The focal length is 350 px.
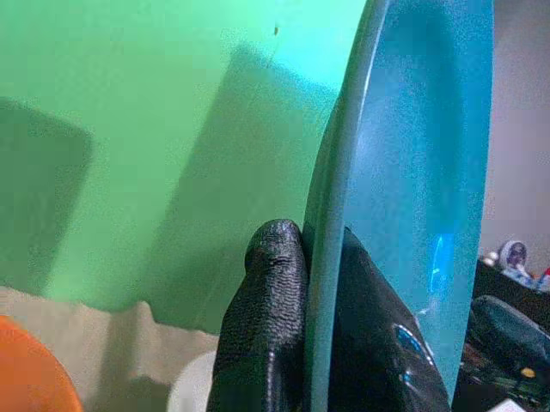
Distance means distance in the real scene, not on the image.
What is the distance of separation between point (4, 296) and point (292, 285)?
0.400 m

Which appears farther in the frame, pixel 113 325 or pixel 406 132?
pixel 113 325

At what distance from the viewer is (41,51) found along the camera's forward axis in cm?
29.7

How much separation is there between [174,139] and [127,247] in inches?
5.08

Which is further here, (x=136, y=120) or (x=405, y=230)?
(x=136, y=120)

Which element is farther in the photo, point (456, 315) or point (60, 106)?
point (60, 106)

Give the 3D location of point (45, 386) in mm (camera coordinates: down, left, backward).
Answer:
(118, 151, -226)

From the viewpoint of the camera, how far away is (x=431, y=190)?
0.634 ft

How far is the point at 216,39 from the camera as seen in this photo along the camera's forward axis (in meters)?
0.338

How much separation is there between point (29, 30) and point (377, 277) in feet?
1.163

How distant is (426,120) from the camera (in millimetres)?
170

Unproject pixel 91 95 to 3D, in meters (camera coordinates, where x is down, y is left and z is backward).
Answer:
(-0.101, 0.171, -0.320)

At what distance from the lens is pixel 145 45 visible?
0.320 metres

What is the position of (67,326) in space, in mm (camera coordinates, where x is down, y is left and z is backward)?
(122, 212, -350)

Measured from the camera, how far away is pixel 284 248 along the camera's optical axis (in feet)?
0.247

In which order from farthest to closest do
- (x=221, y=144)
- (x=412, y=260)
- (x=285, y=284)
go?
1. (x=221, y=144)
2. (x=412, y=260)
3. (x=285, y=284)

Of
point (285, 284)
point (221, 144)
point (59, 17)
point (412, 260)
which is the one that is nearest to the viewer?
point (285, 284)

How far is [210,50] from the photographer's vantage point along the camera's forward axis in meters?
0.340

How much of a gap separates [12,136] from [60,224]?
0.092 m

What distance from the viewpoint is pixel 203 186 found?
386mm

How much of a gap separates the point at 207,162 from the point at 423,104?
25.9 centimetres

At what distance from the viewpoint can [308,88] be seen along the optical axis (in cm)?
38.8

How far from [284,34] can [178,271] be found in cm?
28.6
